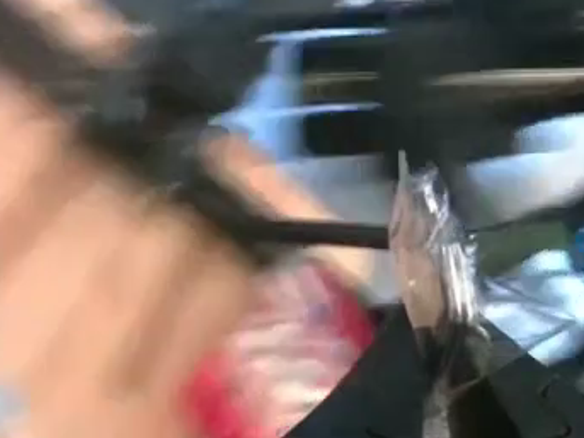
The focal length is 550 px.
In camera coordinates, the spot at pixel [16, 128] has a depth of 52.2 cm.
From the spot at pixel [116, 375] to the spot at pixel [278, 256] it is 23.7 cm.
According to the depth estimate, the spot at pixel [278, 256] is 64.3 cm from the camera.
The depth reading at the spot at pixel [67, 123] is 56.5 cm.
